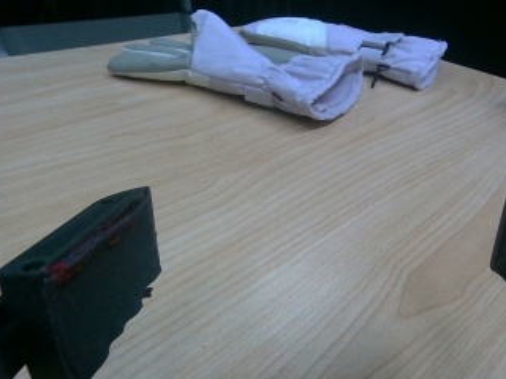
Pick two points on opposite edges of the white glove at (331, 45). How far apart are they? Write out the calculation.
True span: about 23.3 cm
Opposite edges: (243, 28), (437, 66)
Apparent span = sqrt((437 - 243)^2 + (66 - 28)^2) = 198 px
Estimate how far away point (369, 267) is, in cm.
16.7
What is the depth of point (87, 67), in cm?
37.0
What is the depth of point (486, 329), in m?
0.144
